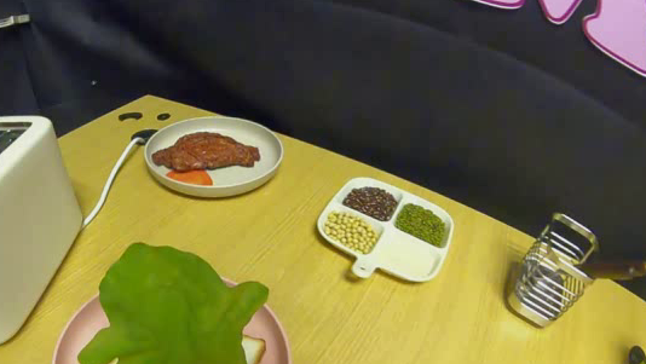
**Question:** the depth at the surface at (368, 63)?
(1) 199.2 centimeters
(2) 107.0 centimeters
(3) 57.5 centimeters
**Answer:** 3

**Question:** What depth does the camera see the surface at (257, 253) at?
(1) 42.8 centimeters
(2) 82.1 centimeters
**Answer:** 1

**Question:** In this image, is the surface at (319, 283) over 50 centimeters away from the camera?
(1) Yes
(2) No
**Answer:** 2

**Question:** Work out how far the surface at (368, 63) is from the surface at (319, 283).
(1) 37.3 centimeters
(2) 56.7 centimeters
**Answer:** 1

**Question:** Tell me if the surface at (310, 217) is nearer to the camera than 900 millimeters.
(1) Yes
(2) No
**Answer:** 1

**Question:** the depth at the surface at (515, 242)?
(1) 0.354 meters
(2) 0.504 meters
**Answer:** 2

